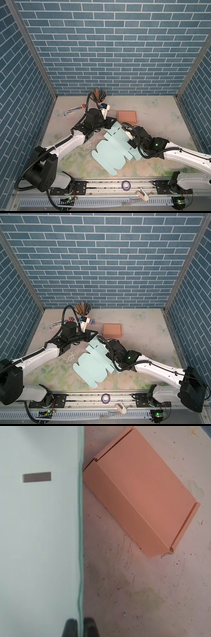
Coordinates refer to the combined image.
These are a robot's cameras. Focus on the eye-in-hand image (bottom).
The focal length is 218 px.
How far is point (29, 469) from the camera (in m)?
0.127
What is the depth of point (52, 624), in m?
0.115
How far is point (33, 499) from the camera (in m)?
0.125
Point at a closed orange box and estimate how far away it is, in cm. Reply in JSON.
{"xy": [142, 502], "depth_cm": 28.6}
